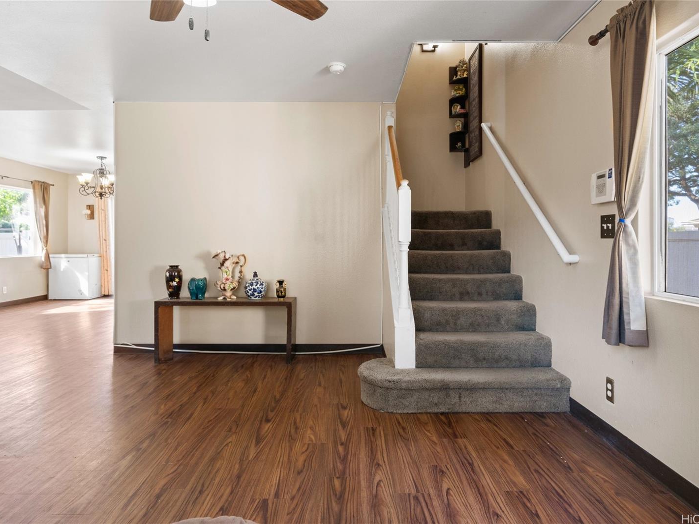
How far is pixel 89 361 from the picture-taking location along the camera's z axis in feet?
12.9

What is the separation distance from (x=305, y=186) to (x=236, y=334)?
1.68 meters

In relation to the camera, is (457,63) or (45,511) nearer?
(45,511)

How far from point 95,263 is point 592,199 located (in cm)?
913

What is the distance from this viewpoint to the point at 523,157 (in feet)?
10.9

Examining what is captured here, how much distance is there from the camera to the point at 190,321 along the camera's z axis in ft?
14.1

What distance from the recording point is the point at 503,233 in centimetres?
380

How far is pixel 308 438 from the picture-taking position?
7.57ft

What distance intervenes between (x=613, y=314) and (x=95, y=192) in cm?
727

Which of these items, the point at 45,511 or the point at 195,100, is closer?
the point at 45,511

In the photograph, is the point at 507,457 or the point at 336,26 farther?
the point at 336,26

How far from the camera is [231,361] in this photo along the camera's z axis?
4.00 metres

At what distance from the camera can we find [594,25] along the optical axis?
7.68 ft

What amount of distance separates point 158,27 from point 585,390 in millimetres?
3567

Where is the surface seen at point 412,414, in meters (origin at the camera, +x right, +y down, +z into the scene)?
(0.41, 0.97, 2.61)

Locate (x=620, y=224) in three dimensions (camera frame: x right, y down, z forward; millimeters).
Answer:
(1306, -179, 1954)

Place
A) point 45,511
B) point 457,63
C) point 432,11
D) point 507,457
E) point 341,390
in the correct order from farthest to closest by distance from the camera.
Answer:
point 457,63
point 341,390
point 432,11
point 507,457
point 45,511

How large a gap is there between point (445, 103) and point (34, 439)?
16.6 feet

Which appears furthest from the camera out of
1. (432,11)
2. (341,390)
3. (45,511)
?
(341,390)

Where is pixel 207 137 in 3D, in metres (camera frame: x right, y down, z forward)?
(-1.45, -1.28, 4.26)

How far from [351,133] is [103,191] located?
4.80 meters

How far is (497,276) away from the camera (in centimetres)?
345

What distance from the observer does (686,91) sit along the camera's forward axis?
1807mm
